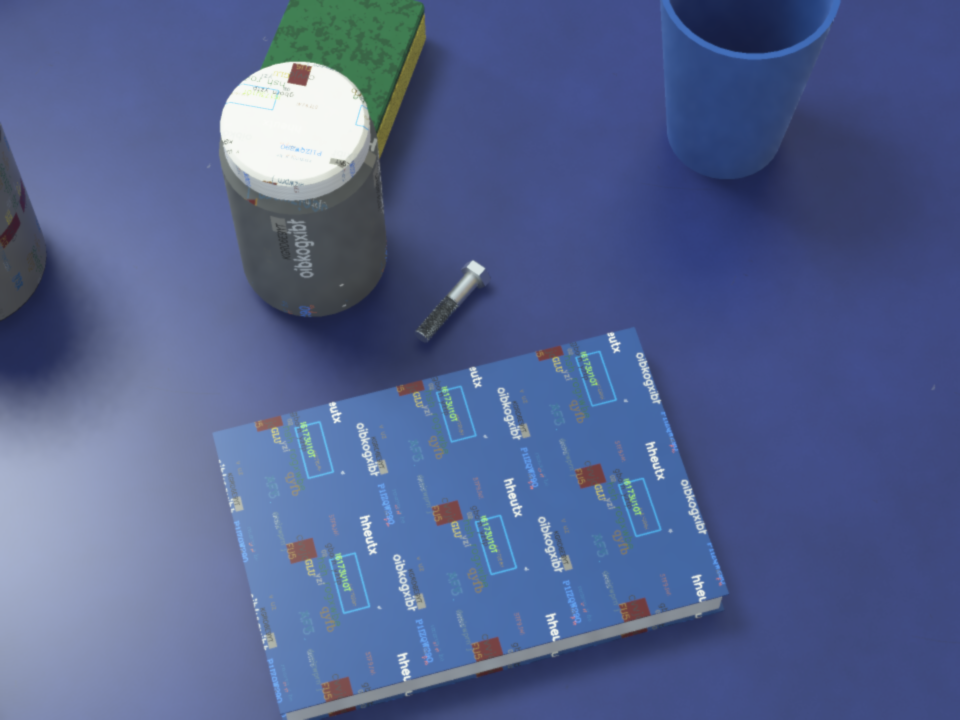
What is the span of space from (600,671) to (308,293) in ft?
0.699

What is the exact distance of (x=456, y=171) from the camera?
995 mm

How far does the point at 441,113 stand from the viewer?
1.011m

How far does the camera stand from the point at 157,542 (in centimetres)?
90.9

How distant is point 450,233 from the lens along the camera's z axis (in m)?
0.980

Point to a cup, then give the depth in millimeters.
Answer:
(737, 90), 911 millimeters

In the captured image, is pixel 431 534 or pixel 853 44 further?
pixel 853 44

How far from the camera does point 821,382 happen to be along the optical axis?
0.943m

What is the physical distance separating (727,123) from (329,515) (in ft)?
0.828

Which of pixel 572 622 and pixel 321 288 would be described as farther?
pixel 321 288

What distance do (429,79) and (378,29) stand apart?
1.51 inches

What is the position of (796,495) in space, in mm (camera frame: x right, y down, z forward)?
(140, 60, 918)

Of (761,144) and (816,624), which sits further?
(761,144)

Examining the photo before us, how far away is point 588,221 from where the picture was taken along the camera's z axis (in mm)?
982

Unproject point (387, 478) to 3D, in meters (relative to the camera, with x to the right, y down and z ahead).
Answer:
(-0.040, 0.051, 0.900)

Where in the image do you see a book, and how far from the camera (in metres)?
(465, 525), 0.890 metres

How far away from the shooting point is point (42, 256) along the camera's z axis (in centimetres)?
96.2

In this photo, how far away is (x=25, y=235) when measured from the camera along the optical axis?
93.1cm

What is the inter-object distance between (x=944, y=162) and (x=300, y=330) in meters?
0.318
